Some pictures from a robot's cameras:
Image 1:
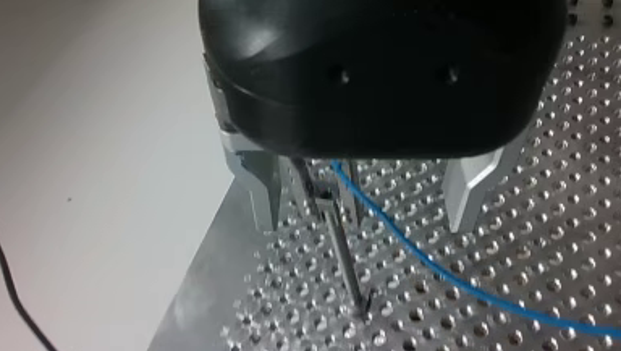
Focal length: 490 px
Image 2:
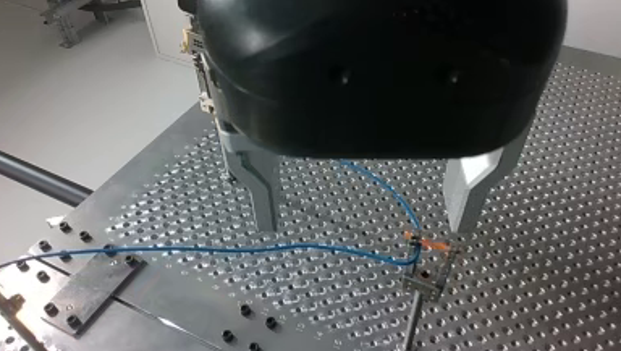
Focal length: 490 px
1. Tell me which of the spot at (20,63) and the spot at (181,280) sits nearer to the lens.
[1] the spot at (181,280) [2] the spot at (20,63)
1
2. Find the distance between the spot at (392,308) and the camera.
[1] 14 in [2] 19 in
2
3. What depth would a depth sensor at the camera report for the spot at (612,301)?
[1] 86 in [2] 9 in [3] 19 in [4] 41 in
3
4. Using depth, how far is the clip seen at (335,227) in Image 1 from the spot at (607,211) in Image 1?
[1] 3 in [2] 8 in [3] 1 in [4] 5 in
2
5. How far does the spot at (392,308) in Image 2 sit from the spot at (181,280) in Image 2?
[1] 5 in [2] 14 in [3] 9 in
3
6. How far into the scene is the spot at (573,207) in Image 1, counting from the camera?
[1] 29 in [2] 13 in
2
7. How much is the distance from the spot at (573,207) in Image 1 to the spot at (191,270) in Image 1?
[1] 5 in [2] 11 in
2
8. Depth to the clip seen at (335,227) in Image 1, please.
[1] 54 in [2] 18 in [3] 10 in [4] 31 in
3
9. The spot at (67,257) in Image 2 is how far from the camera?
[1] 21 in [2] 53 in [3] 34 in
1
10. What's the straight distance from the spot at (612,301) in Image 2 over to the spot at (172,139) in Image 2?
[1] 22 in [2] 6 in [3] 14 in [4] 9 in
1
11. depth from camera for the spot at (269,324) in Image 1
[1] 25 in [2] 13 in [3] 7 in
2
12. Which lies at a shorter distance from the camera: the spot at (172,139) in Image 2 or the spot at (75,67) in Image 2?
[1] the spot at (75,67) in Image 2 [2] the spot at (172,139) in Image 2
2
